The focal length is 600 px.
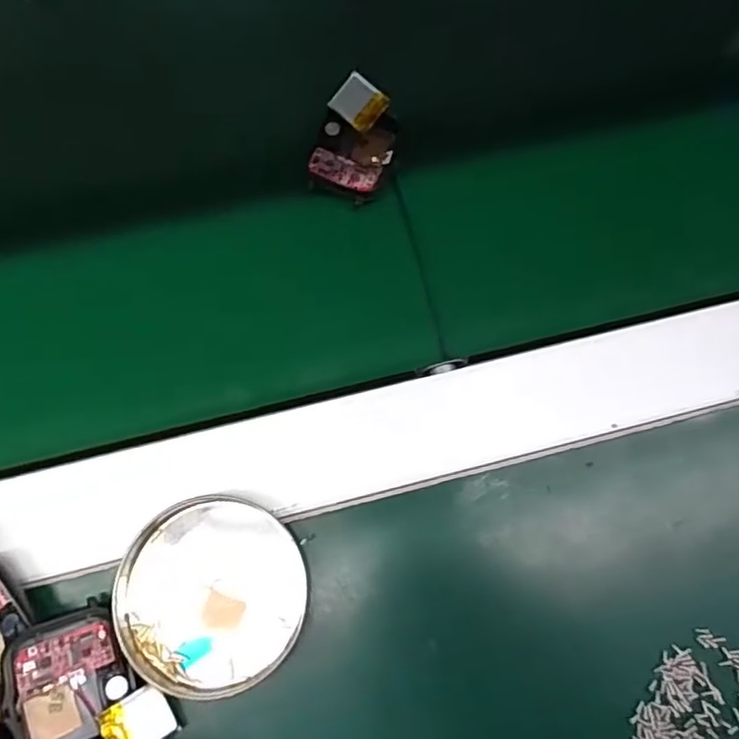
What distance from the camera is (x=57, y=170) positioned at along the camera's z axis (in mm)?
538

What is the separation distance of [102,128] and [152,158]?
0.050m

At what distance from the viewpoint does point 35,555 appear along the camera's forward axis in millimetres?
226

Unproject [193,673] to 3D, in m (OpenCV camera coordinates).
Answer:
(-0.062, 0.108, 0.212)

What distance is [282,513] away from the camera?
228 mm

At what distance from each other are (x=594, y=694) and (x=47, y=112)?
1.914 feet

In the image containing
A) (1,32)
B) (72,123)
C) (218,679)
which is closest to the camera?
(218,679)

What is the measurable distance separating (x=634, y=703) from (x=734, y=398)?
12.5 centimetres

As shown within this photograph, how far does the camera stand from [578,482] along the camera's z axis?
0.233 m

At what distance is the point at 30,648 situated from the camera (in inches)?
7.70

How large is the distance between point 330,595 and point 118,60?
0.527 meters

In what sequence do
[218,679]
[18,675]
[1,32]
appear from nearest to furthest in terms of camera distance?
[18,675]
[218,679]
[1,32]

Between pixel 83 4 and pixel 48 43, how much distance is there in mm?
45

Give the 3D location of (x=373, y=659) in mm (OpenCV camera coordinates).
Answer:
(1, 110, 228)

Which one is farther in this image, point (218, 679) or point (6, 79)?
point (6, 79)

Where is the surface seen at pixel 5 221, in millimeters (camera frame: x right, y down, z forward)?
(-319, -130, 523)

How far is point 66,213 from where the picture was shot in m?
0.549

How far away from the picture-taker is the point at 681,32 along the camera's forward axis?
0.885 metres

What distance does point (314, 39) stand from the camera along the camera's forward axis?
744 mm

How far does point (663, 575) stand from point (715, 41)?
892mm

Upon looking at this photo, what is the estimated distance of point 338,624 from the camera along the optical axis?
219 millimetres

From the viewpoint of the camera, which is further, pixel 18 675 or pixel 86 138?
pixel 86 138

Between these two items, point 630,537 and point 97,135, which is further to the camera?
point 97,135
